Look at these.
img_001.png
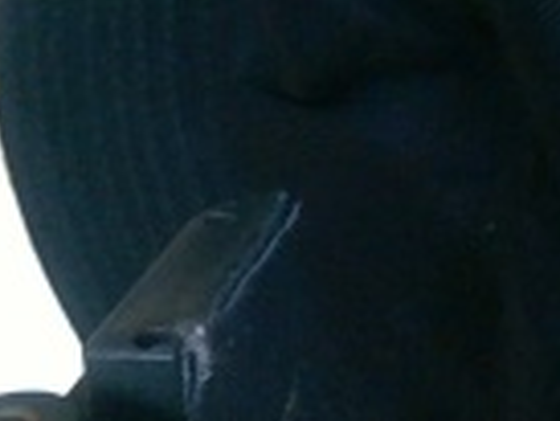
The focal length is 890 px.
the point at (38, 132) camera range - 22.6cm
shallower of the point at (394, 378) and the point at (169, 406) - the point at (169, 406)
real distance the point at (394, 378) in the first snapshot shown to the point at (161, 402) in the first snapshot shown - 13.9cm
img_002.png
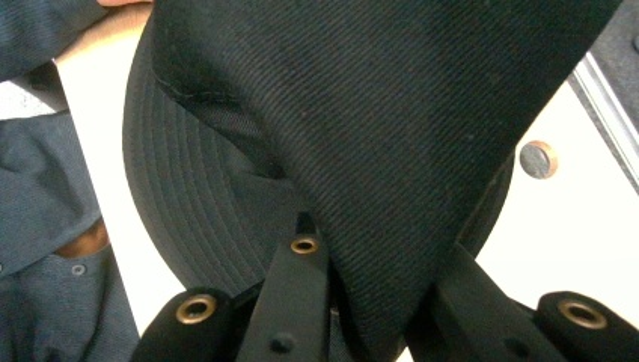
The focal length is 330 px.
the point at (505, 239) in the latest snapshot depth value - 38.1cm
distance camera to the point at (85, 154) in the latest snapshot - 40.5cm
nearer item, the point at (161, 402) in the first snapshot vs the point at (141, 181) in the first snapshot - the point at (161, 402) in the first snapshot
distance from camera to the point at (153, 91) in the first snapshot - 22.1cm
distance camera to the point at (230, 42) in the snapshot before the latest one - 21.5cm
